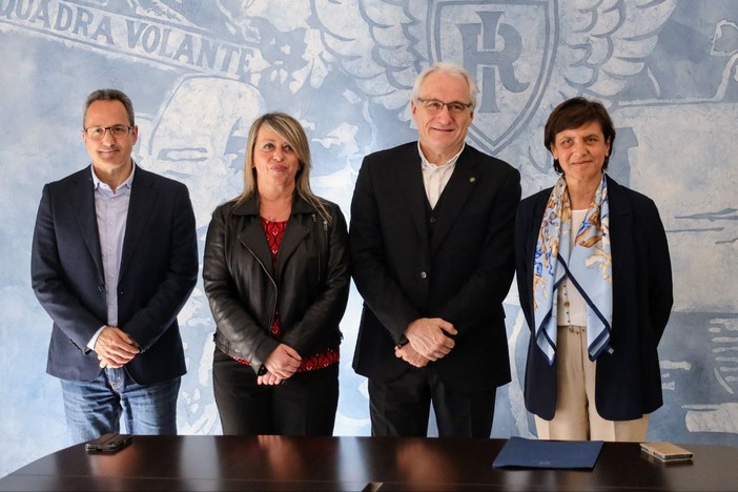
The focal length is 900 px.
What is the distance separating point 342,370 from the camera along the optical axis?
4.59 meters

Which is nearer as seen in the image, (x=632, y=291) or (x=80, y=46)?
(x=632, y=291)

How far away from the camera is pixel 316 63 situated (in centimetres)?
452

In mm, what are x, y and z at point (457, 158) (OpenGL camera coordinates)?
(336, 332, -3416)

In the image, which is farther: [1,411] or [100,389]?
[1,411]

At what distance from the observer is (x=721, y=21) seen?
424 cm

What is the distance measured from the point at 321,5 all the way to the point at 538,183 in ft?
4.57

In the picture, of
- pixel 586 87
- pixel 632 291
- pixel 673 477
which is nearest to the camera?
pixel 673 477

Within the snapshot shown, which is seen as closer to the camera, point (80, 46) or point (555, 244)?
point (555, 244)

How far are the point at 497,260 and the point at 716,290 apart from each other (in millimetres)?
1566

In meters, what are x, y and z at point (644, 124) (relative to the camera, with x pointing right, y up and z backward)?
(1.32, 0.58, -4.31)

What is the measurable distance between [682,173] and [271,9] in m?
2.17

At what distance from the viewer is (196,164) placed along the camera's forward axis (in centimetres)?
465

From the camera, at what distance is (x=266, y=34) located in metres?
4.55

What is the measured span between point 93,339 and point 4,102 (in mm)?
1974

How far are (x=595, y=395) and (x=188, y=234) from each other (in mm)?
1687

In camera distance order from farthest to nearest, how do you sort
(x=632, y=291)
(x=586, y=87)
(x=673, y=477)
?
(x=586, y=87), (x=632, y=291), (x=673, y=477)

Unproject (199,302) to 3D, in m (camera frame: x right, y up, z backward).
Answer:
(-0.88, -0.29, -4.70)

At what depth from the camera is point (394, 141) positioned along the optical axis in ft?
14.7

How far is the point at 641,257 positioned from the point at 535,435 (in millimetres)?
1711

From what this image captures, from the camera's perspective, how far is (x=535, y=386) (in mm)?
3020

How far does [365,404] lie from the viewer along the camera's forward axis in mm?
4582

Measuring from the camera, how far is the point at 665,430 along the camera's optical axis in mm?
4383
